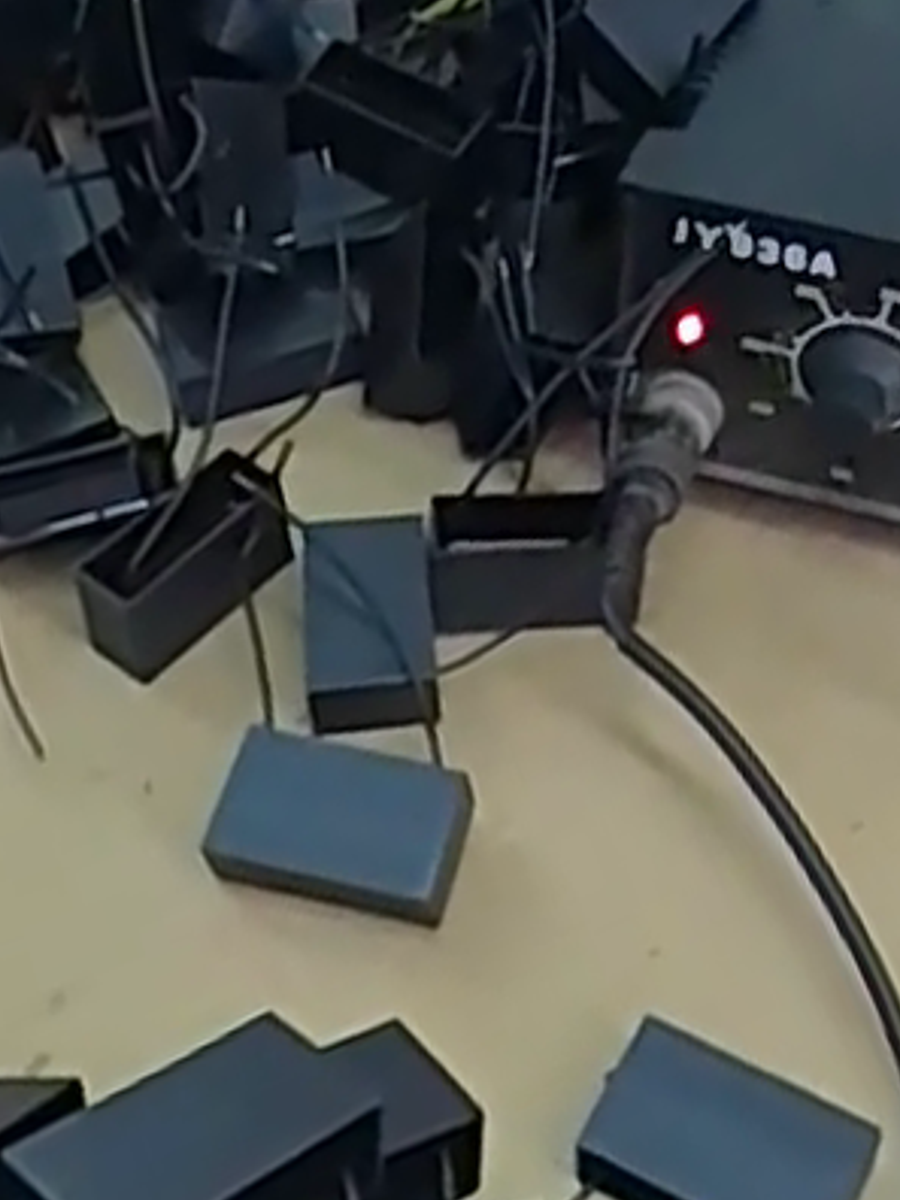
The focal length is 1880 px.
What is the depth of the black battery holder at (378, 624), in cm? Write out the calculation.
Endpoints: (359, 519), (376, 730)
Actual span ≈ 4.8 cm
Apparent span = sqrt((376 - 359)^2 + (730 - 519)^2) = 212 px
Distance = focal length * actual span / apparent span = 1880 * 4.8 / 212 = 42.6 cm
